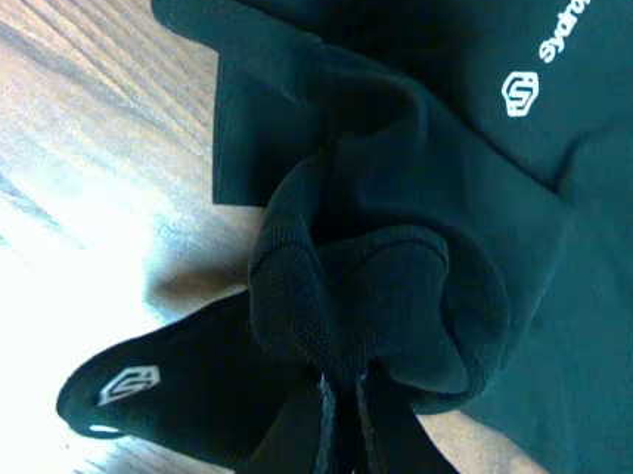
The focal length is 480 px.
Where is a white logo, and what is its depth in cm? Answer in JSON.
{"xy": [521, 87], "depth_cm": 26.8}
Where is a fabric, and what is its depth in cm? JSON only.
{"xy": [527, 120], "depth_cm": 27.5}
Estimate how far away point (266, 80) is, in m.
0.235
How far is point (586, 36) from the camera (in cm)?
28.1
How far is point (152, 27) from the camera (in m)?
0.231
